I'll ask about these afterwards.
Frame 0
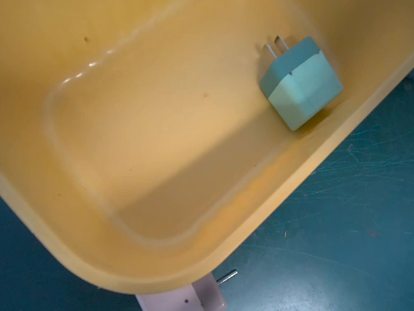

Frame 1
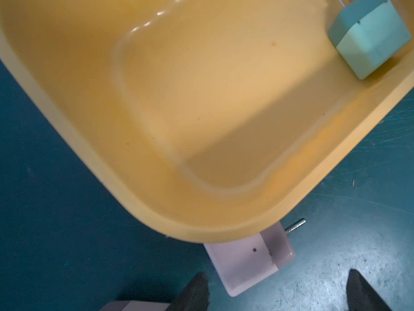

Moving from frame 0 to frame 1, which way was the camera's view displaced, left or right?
Left.
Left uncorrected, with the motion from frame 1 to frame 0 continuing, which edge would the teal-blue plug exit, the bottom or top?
Bottom.
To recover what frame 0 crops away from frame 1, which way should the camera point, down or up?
Down.
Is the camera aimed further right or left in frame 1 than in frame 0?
Left.
